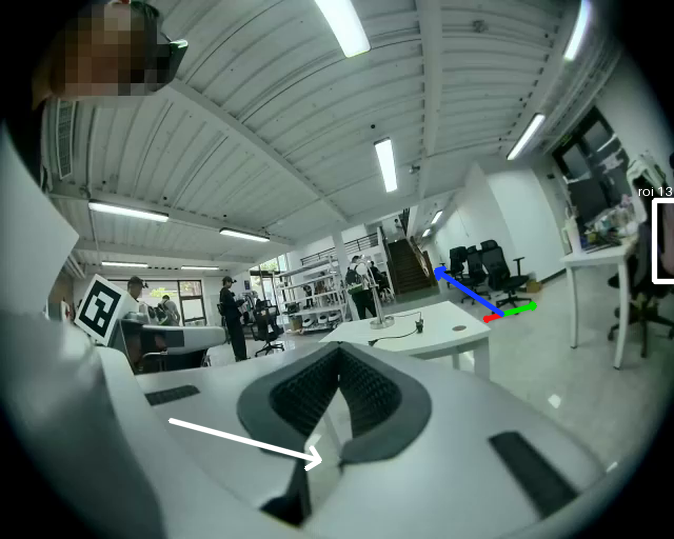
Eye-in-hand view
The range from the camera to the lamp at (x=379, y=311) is 3.0 ft.
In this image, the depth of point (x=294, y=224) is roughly 13.0 ft.
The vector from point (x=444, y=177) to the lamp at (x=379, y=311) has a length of 12.4 ft.
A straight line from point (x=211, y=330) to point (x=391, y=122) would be 8.4 ft long.
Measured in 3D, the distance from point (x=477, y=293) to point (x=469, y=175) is 8.7 ft.
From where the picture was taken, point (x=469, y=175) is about 9.0 ft away.
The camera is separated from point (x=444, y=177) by 9.8 ft.
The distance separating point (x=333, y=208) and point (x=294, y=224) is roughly 3.9 ft.
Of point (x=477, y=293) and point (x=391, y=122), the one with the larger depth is point (x=477, y=293).
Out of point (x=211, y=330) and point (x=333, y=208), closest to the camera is point (x=211, y=330).
